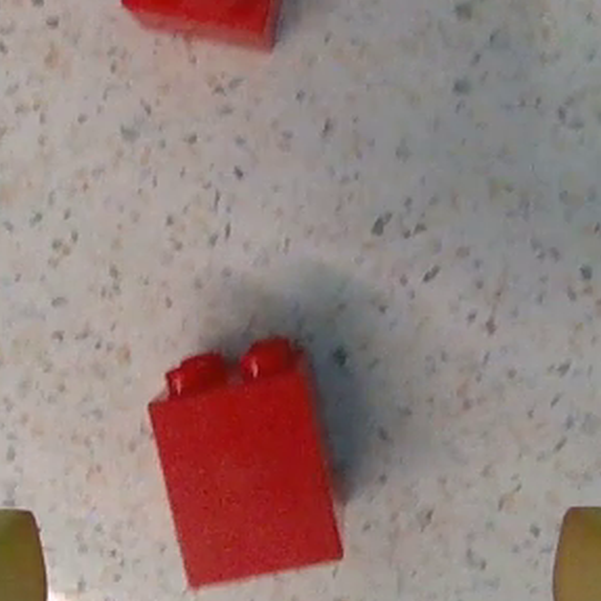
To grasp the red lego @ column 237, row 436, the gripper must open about 3.1cm.
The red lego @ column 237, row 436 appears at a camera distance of 16.0cm.
